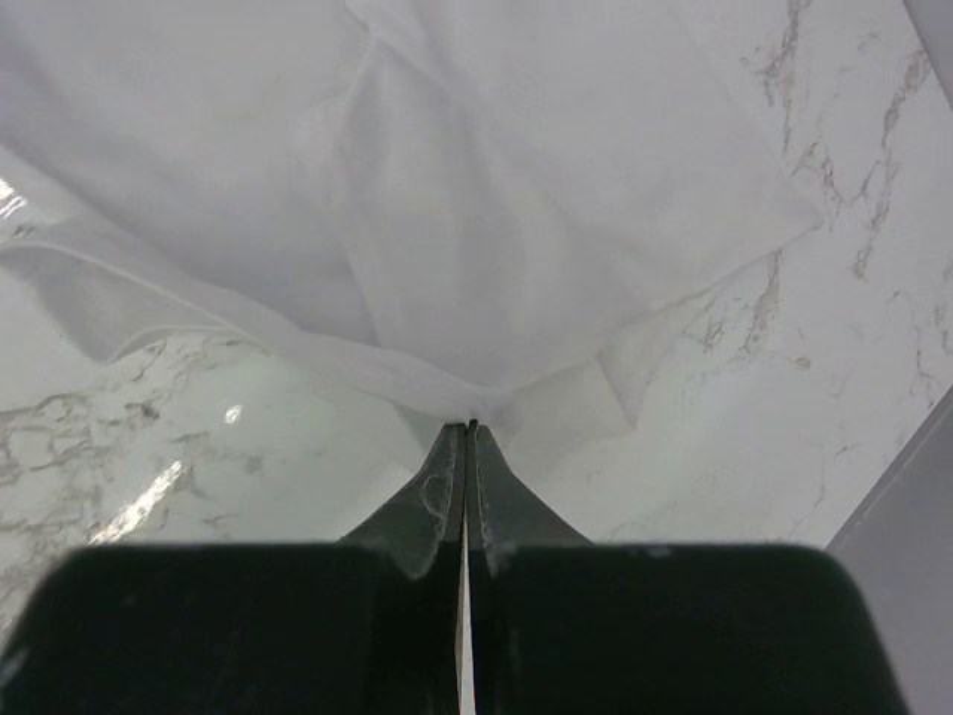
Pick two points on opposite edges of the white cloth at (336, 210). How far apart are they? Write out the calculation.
Physical size ~ 39.2 cm
Opposite edges: (51, 210), (812, 210)
Apparent size = 812 - 51 = 761 px
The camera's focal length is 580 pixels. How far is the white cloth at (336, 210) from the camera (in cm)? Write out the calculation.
Distance from the camera = focal length * physical size / apparent size = 580 * 39.2 / 761 = 29.9 cm
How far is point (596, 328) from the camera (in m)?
0.308
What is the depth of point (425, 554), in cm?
7.2
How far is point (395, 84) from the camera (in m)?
0.261
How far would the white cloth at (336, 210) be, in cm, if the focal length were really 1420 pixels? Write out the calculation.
Distance from the camera = focal length * physical size / apparent size = 1420 * 39.2 / 761 = 73.1 cm
